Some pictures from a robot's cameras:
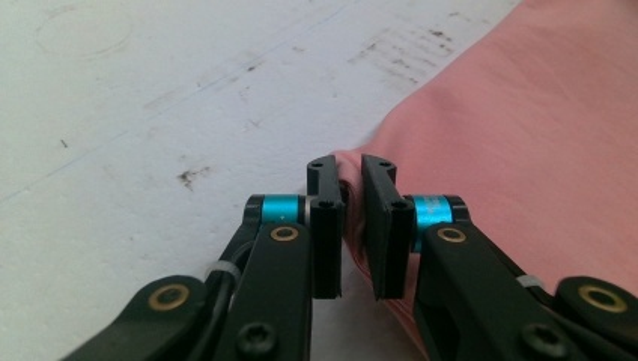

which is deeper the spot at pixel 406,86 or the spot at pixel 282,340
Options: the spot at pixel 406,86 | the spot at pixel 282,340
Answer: the spot at pixel 406,86
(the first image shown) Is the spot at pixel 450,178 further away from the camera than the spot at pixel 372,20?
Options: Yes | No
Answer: No
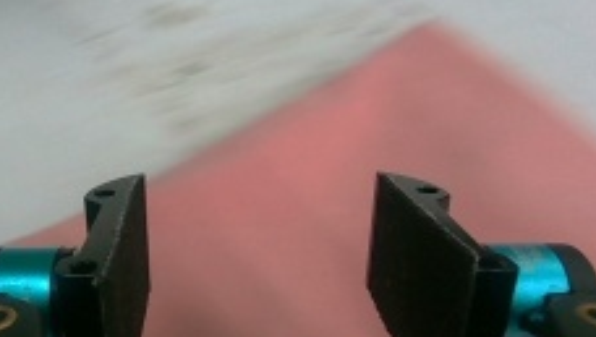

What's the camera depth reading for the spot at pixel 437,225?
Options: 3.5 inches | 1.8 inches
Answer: 3.5 inches
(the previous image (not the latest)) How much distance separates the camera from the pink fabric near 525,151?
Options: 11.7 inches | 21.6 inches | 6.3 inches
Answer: 6.3 inches
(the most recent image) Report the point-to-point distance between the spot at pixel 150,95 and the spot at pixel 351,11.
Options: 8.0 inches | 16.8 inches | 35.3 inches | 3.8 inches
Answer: 3.8 inches
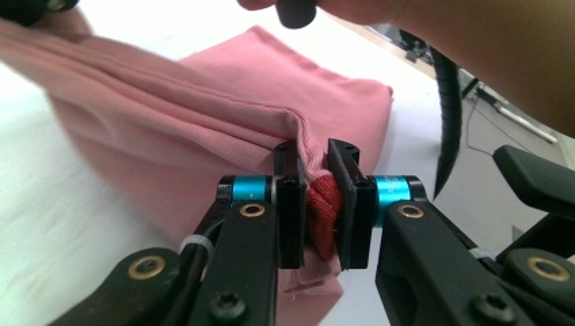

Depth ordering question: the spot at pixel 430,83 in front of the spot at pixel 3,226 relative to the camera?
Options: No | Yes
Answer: No
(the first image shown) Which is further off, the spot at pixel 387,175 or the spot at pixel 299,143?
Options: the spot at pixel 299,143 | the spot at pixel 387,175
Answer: the spot at pixel 299,143
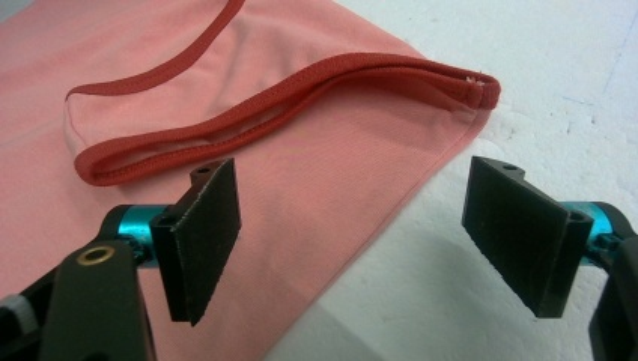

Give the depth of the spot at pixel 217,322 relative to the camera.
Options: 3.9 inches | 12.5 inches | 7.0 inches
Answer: 3.9 inches
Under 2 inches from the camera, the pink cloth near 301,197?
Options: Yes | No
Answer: No
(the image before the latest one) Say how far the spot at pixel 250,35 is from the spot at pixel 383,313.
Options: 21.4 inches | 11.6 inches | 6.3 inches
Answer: 11.6 inches
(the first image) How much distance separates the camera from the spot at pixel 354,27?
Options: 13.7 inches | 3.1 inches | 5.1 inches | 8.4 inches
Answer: 8.4 inches
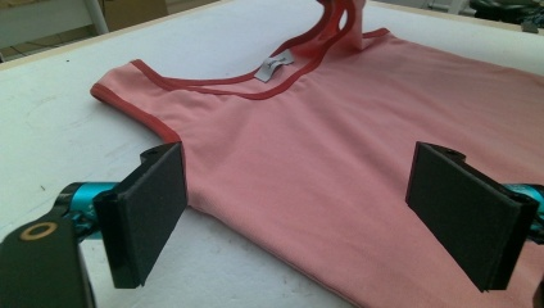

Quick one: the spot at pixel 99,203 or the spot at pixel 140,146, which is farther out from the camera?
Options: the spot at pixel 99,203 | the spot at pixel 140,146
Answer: the spot at pixel 140,146
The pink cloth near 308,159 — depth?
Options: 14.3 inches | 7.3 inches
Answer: 7.3 inches
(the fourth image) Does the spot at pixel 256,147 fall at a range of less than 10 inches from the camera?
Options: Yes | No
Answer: Yes
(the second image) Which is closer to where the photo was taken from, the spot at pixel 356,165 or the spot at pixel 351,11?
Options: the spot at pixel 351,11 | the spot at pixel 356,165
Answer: the spot at pixel 356,165
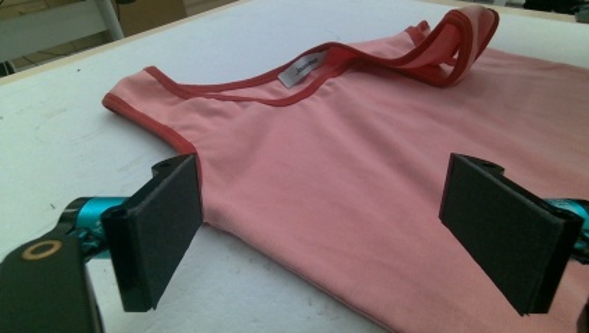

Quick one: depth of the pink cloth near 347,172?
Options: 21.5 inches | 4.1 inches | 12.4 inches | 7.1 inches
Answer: 7.1 inches
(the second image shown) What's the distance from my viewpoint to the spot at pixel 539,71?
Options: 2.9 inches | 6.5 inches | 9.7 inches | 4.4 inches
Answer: 9.7 inches
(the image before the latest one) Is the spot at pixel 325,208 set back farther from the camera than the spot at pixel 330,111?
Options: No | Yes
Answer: No
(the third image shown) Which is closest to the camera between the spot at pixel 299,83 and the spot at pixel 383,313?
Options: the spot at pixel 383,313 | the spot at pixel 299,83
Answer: the spot at pixel 383,313
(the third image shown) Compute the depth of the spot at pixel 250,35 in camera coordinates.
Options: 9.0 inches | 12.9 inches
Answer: 12.9 inches
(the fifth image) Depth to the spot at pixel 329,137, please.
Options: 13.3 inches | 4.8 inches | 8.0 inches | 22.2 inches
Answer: 8.0 inches
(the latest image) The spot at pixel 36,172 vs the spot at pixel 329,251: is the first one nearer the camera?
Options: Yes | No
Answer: No
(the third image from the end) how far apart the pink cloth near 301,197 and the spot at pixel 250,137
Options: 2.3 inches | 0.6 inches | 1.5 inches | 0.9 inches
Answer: 1.5 inches
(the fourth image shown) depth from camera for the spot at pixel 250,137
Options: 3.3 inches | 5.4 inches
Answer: 5.4 inches
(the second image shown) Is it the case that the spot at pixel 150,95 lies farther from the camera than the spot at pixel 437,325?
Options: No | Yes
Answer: Yes
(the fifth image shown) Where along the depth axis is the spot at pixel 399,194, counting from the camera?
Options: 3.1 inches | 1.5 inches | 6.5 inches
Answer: 6.5 inches
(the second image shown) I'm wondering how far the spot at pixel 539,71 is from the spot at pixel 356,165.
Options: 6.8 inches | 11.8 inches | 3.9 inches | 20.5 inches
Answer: 3.9 inches
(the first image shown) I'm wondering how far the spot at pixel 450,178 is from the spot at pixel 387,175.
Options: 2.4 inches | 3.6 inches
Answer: 2.4 inches
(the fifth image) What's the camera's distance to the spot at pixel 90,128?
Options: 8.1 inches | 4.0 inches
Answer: 8.1 inches
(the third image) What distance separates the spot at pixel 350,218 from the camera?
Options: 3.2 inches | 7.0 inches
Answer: 3.2 inches
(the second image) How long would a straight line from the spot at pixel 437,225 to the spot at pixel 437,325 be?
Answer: 0.6 inches.
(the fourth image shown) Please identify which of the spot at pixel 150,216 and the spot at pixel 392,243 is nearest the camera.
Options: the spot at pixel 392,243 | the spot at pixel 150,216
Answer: the spot at pixel 150,216
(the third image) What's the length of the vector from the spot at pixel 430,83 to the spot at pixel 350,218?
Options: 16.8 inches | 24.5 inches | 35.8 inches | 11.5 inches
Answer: 16.8 inches
